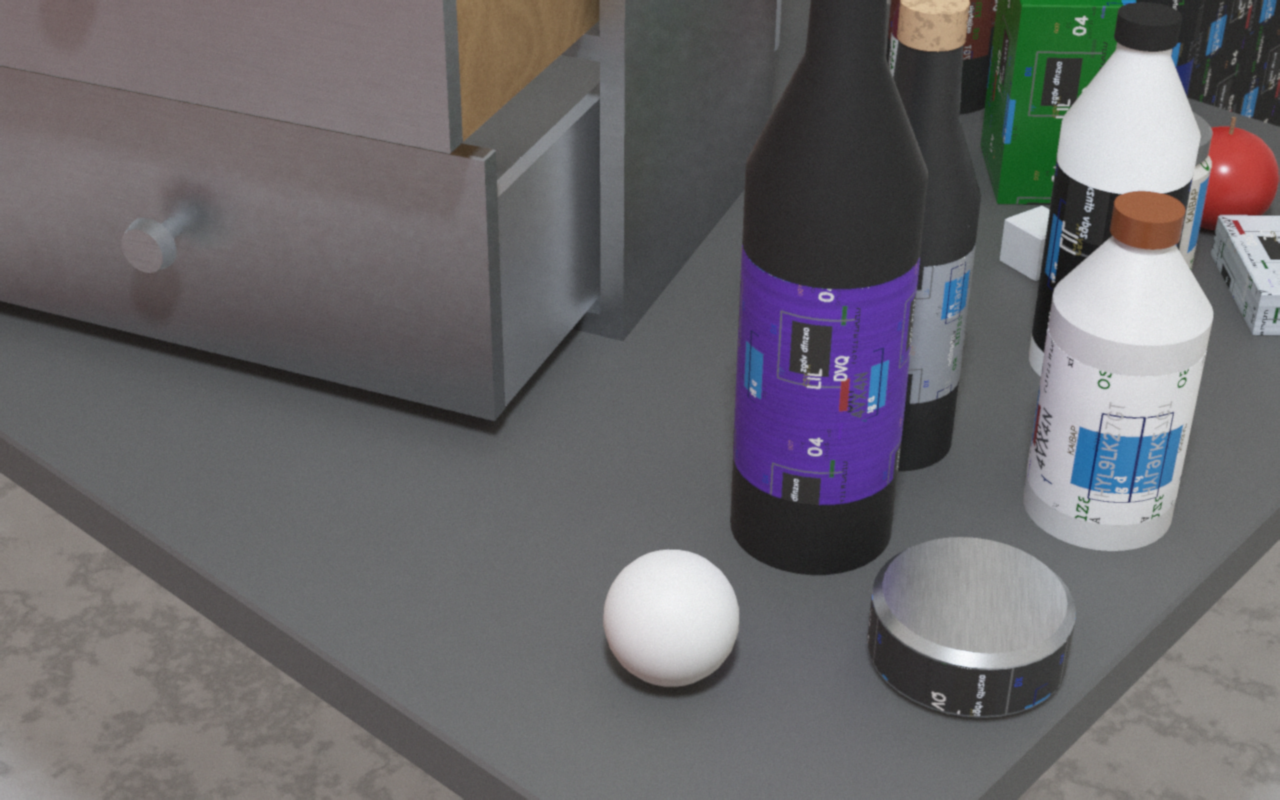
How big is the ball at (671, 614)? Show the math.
Actual size ≈ 5.5 cm
Opposite edges: (671, 550), (671, 686)
Size in pixels = 686 - 550 = 136 px
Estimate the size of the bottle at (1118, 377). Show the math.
Actual size ≈ 16.8 cm
Opposite edges: (1086, 547), (1155, 192)
Size in pixels = √((1155 - 1086)² + (547 - 192)²) = 362 px
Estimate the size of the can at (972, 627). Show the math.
Actual size ≈ 8.2 cm
Opposite edges: (870, 610), (1070, 644)
Size in pixels = √((1070 - 870)² + (644 - 610)²) = 203 px
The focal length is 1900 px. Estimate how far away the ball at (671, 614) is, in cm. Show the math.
Depth = focal length · actual size / size in pixels = 1900 · 5.5 / 136 = 76.8 cm
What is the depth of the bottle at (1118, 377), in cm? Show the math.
Depth = focal length · actual size / size in pixels = 1900 · 16.8 / 362 = 88.2 cm
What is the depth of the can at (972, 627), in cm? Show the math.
Depth = focal length · actual size / size in pixels = 1900 · 8.2 / 203 = 76.7 cm
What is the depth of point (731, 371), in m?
1.006
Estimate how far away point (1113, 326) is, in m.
0.821
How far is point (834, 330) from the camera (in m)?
0.791
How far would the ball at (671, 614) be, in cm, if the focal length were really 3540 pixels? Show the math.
Depth = focal length · actual size / size in pixels = 3540 · 5.5 / 136 = 143.2 cm
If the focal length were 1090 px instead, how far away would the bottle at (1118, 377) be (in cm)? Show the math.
Depth = focal length · actual size / size in pixels = 1090 · 16.8 / 362 = 50.6 cm
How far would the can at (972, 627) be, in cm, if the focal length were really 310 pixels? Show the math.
Depth = focal length · actual size / size in pixels = 310 · 8.2 / 203 = 12.5 cm
